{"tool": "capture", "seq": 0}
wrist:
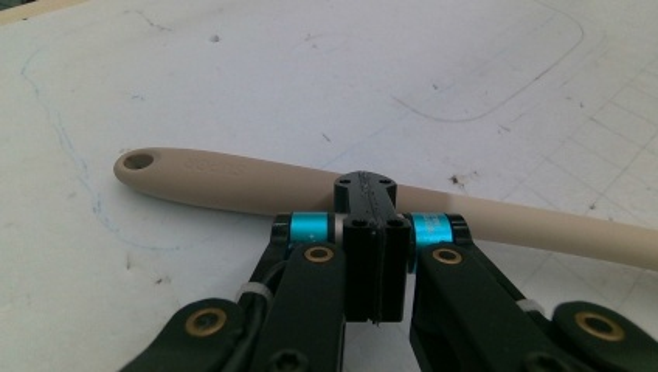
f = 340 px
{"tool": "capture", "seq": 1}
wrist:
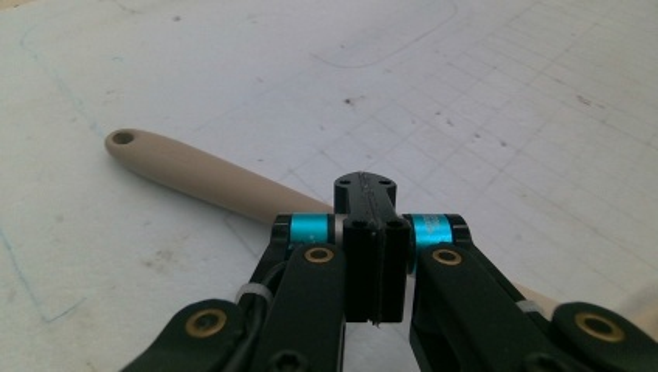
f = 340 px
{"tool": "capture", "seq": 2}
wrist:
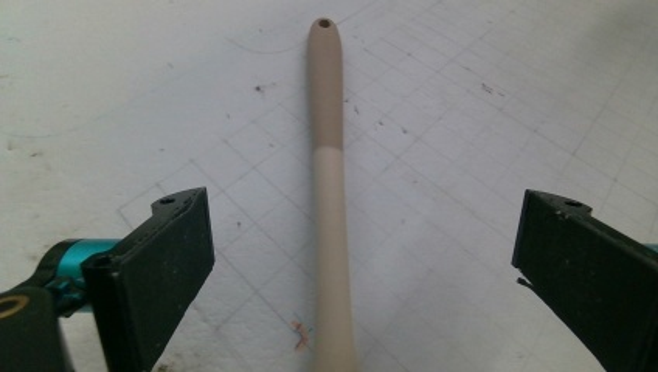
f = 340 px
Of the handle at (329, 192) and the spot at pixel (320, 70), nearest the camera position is the handle at (329, 192).
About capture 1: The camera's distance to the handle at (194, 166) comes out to 5.8 inches.
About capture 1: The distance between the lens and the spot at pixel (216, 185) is 5.7 inches.
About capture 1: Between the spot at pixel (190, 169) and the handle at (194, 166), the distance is 0.1 inches.
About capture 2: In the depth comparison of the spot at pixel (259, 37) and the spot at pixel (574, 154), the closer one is the spot at pixel (574, 154).
